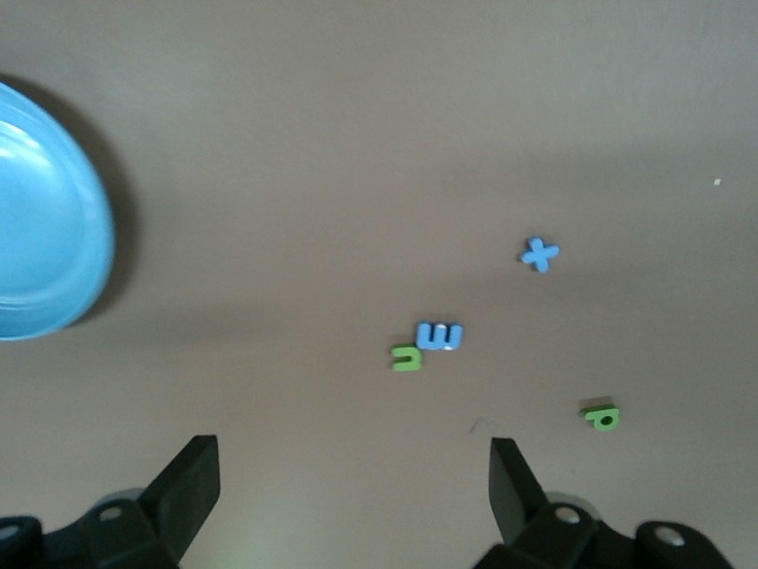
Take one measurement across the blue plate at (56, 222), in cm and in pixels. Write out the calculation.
True span ≈ 15.4 cm
Edges: (57, 123), (57, 328)
Span in pixels = 328 - 123 = 205 px
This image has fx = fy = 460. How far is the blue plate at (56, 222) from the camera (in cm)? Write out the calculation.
Distance = focal length × true span / span in pixels = 460 × 15.4 / 205 = 34.6 cm
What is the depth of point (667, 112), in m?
0.348
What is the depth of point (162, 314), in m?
0.384
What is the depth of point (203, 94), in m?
0.330
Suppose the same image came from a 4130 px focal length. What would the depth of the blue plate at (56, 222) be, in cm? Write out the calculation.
Distance = focal length × true span / span in pixels = 4130 × 15.4 / 205 = 310.3 cm
